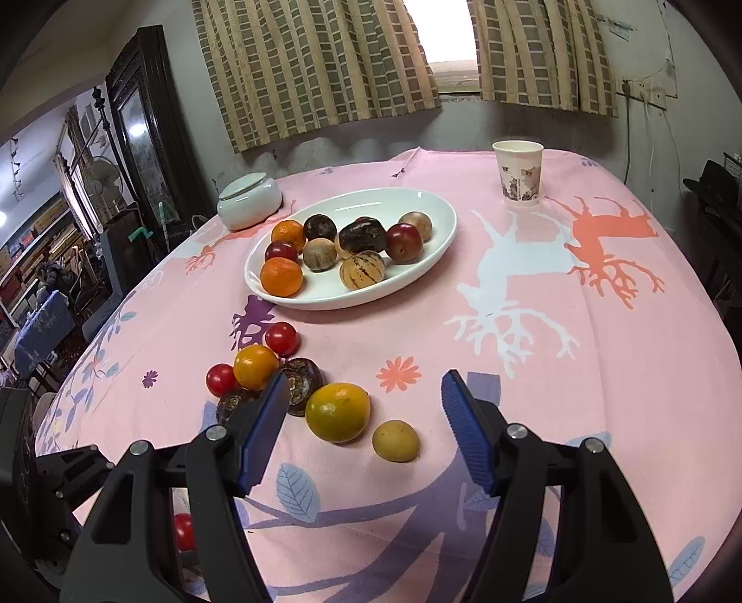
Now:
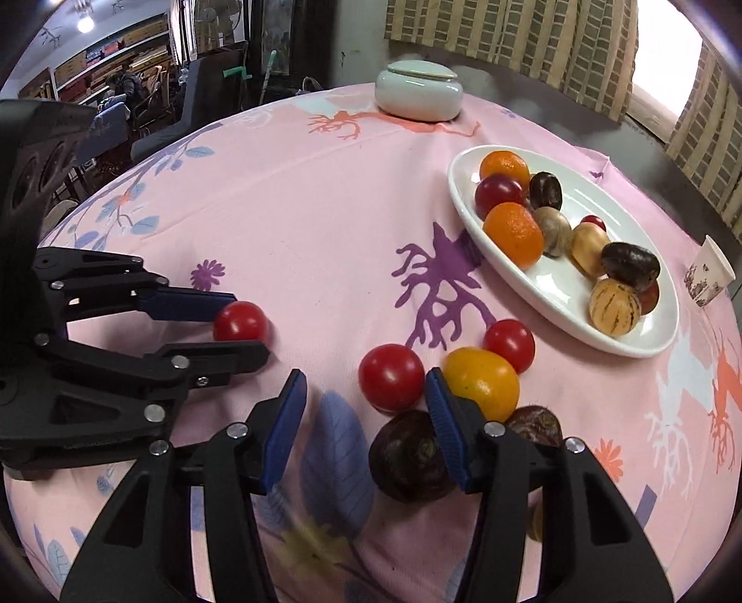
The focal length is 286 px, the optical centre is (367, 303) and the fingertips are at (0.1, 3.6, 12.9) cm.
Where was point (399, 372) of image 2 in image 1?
[220, 376]
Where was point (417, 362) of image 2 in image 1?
[229, 369]
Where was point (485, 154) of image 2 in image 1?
[273, 231]
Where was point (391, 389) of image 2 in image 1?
[218, 384]
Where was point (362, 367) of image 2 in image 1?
[208, 381]
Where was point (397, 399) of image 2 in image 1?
[221, 387]
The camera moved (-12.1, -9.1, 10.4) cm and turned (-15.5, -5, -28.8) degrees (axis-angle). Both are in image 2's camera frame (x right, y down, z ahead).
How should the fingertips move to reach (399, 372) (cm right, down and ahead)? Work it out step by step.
In image 1: (220, 376)
Lens distortion: too large to triangulate
Estimated depth ≈ 11.9 cm
Right of the camera = (x - centre x) × depth / focal length = (399 - 367) × 11.9 / 286 = 1.3 cm
Down from the camera = (y - centre y) × depth / focal length = (372 - 303) × 11.9 / 286 = 2.9 cm
From the fingertips = (right, down, depth) - fingertips = (1.3, 2.9, 11.9) - (0.1, 3.6, 12.9) = (1.2, -0.7, -1.0) cm
Would closing now pinch that exact spot? yes
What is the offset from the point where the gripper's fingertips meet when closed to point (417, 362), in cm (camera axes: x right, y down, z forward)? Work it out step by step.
In image 1: (229, 369)
Lens distortion: too large to triangulate
Estimated depth ≈ 12.4 cm
Right of the camera = (x - centre x) × depth / focal length = (417 - 367) × 12.4 / 286 = 2.2 cm
Down from the camera = (y - centre y) × depth / focal length = (362 - 303) × 12.4 / 286 = 2.6 cm
From the fingertips = (right, down, depth) - fingertips = (2.2, 2.6, 12.4) - (0.1, 3.6, 12.9) = (2.1, -1.0, -0.5) cm
Would closing now pinch that exact spot? maybe
